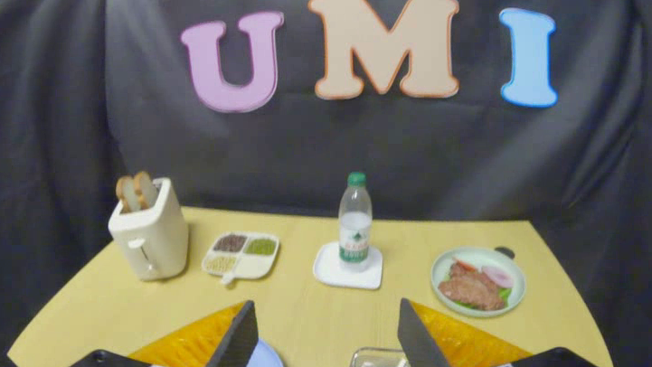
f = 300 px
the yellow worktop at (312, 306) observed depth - 0.51 meters.
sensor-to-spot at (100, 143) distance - 0.84 meters.
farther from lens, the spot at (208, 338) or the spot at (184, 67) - The spot at (184, 67).
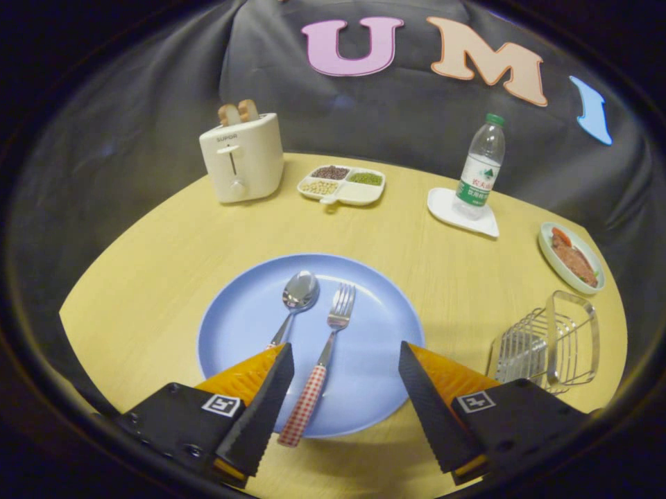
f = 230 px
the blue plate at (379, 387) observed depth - 0.15 meters.
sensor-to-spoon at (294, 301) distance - 0.23 meters.
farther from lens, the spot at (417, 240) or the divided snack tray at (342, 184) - The divided snack tray at (342, 184).
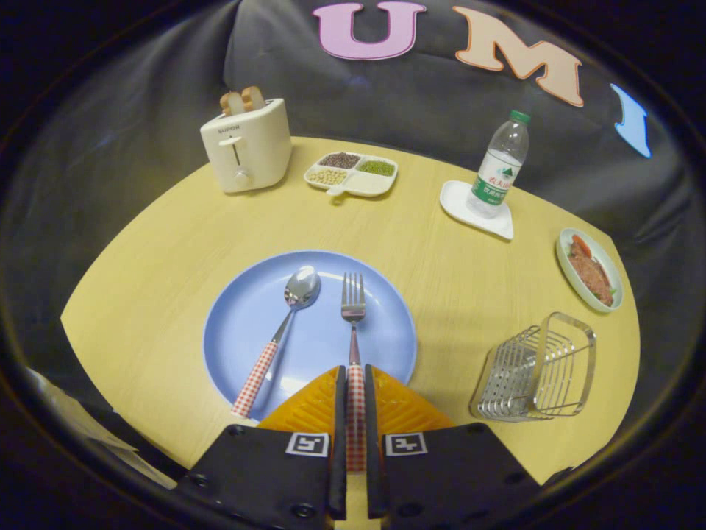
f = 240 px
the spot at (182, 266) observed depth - 0.30 meters.
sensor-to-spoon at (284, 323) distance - 0.23 meters.
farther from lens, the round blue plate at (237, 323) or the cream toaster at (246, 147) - The cream toaster.
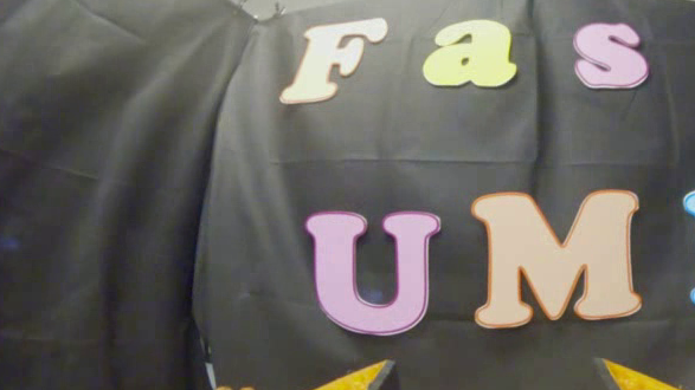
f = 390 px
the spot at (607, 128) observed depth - 0.70 meters.
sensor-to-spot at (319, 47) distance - 1.13 meters.
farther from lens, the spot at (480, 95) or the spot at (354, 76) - The spot at (354, 76).
